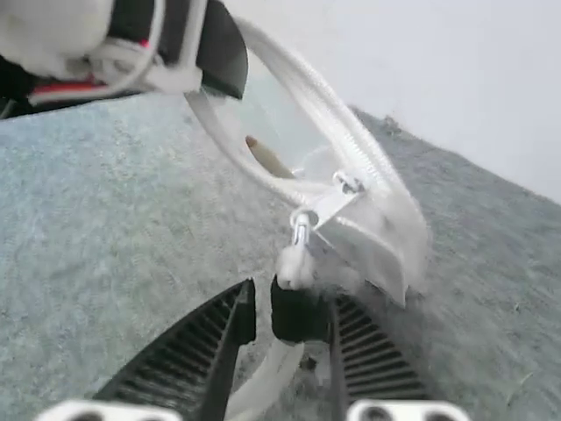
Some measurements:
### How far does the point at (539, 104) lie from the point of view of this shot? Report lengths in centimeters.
It's about 38.5 centimeters away.

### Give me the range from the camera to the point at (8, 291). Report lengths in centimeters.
Approximately 27.6 centimeters.

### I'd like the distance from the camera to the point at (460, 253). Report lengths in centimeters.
Somewhere near 34.0 centimeters.

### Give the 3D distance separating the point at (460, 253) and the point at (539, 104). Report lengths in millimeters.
Around 175 millimeters, point to point.

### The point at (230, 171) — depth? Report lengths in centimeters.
Somewhere near 41.5 centimeters.

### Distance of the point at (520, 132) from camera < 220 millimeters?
no

